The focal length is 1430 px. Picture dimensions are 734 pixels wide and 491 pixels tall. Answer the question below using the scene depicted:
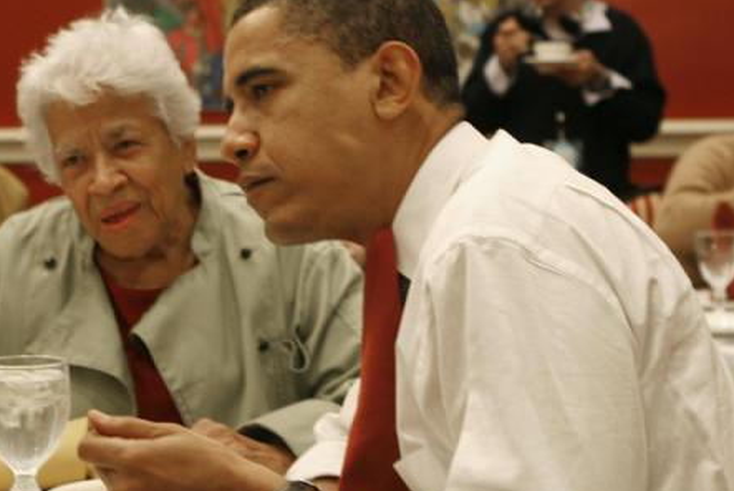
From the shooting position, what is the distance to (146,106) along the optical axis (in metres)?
2.25

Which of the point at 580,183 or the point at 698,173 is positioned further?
the point at 698,173

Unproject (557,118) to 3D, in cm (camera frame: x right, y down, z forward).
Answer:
(72, -48, 542)

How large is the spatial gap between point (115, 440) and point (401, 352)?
0.26 m

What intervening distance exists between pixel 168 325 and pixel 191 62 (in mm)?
4699

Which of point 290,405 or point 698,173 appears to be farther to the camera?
point 698,173

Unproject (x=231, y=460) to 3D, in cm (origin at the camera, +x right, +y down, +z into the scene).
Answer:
(-12, 19, 125)

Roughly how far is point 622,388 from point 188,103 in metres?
1.30

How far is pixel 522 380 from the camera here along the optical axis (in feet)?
3.70

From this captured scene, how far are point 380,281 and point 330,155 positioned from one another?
0.14m

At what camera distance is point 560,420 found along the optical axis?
1120 mm

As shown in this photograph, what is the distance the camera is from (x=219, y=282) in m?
2.26

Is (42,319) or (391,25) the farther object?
(42,319)

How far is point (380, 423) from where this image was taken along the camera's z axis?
1398mm

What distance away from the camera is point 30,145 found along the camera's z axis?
2.33m

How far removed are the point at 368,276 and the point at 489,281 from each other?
312mm

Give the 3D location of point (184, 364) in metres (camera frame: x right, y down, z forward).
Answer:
(-0.28, 0.18, 2.19)

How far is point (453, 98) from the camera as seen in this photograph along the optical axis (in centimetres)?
149

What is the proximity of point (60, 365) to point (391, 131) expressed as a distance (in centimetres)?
41

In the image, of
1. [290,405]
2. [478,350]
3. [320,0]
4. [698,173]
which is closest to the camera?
[478,350]

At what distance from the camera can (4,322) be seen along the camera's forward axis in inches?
88.1

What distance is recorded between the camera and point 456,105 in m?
1.50

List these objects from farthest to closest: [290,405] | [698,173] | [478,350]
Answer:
[698,173], [290,405], [478,350]
